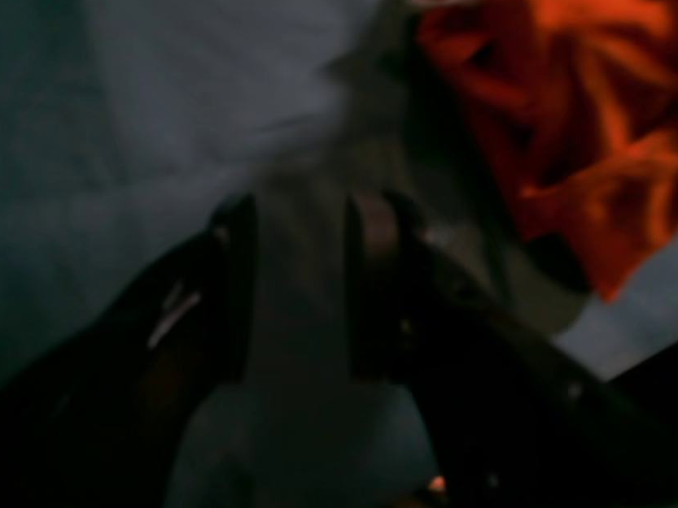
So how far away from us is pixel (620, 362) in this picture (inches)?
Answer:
The camera is 10.4 inches from pixel (620, 362).
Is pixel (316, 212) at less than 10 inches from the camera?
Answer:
yes
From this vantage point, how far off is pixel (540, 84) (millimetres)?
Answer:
Depth: 202 millimetres.
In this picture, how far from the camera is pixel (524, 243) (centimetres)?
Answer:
Roughly 24.6 centimetres from the viewpoint.
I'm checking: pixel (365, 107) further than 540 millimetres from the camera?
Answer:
no
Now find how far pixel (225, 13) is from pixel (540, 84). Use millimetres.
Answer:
About 144 millimetres, straight-line.
